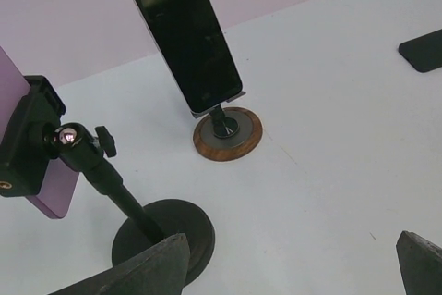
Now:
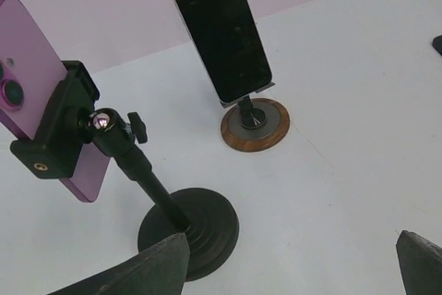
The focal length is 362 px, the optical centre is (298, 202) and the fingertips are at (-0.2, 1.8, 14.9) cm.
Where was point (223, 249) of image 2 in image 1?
[200, 259]
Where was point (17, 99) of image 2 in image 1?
out of view
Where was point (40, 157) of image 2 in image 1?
[3, 175]
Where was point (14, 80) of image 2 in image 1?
out of view
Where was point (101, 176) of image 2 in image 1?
[69, 191]
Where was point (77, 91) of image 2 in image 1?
[42, 106]
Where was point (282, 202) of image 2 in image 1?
[258, 209]
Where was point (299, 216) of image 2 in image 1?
[275, 223]
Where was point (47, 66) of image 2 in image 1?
[8, 82]
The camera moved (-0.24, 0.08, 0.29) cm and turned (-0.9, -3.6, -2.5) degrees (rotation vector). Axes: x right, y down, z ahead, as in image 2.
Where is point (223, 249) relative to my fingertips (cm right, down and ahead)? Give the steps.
Match in image 1: (200, 259)
Lens distortion: small
Without the rotation = (200, 259) rotated by (0.9, 3.6, 2.5) degrees = (222, 249)
Parallax in x = 222 - 223 = -1 px, too small to triangulate
Depth by eye ~ 37.9 cm
Right of the camera = (x - centre x) * depth / focal length = (223 - 298) * 37.9 / 362 = -7.9 cm
Down from the camera = (y - centre y) * depth / focal length = (249 - 202) * 37.9 / 362 = 4.9 cm
From the fingertips = (right, down, depth) - fingertips = (-7.9, 4.9, 37.9) - (-0.2, 1.8, 14.9) = (-7.7, 3.1, 23.0) cm
Is that point where the fingertips would close? no
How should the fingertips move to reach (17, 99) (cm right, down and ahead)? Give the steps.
Match in image 1: out of view, so can't triangulate
Depth by eye ~ 21.8 cm
Right of the camera ~ -17.1 cm
Down from the camera ~ -6.3 cm
From the fingertips = (right, down, depth) - fingertips = (-17.1, -6.3, 21.8) - (-0.2, 1.8, 14.9) = (-16.9, -8.1, 6.9) cm
Is that point where the fingertips would close? no
